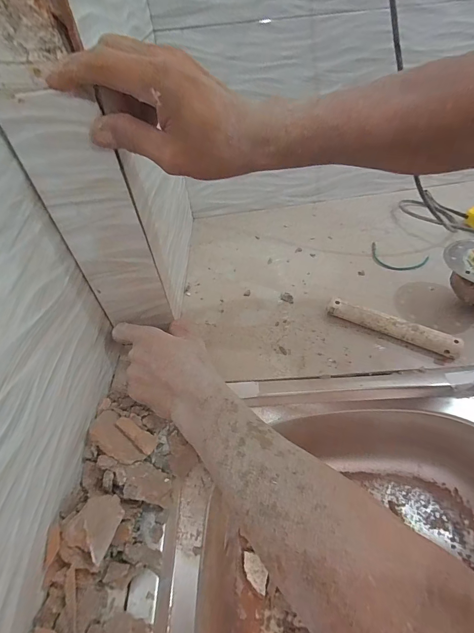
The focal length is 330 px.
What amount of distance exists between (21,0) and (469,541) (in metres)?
0.652

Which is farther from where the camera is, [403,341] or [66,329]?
[403,341]

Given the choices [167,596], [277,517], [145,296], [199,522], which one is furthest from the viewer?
[145,296]

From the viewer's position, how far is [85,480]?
0.327m

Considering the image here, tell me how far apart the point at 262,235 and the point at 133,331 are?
1.091ft

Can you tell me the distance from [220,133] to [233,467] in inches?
9.55

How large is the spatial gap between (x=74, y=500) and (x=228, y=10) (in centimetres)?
63.2

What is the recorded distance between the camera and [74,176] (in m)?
0.278

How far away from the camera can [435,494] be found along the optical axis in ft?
1.378

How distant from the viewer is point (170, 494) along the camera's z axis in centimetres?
30.7

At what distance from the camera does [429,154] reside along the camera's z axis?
257mm

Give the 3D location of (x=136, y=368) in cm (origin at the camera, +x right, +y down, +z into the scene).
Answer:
(-10.7, 5.5, 35.3)

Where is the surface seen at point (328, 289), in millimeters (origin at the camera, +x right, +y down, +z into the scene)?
(140, -42, 501)

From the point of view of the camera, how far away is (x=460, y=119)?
0.763 ft

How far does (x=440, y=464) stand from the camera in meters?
0.407

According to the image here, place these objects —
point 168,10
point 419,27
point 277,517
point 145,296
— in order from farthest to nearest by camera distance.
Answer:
point 419,27
point 168,10
point 145,296
point 277,517

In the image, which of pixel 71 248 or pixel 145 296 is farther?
pixel 145 296

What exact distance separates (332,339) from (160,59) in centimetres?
34.8

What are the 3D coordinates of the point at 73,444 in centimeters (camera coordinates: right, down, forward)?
(-16.0, 12.5, 32.9)

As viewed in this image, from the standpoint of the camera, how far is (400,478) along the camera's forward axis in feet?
1.419

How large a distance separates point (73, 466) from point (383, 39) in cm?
71.4

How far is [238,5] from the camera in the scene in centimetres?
44.5
